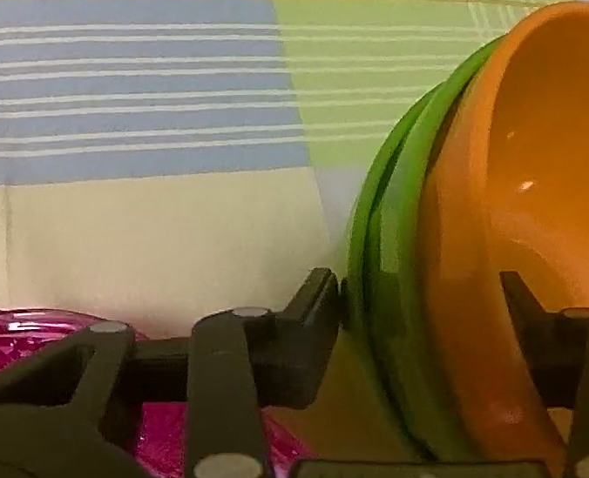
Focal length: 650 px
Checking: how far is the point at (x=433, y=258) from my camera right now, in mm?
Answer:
about 124 millimetres
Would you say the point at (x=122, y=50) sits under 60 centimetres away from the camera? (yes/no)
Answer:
yes
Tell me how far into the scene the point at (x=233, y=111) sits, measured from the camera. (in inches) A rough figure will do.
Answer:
about 10 inches
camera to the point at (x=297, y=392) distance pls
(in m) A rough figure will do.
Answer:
about 0.11 metres
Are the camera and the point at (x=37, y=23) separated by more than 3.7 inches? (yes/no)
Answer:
yes
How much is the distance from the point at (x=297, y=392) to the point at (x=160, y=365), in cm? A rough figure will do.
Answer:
about 2 centimetres
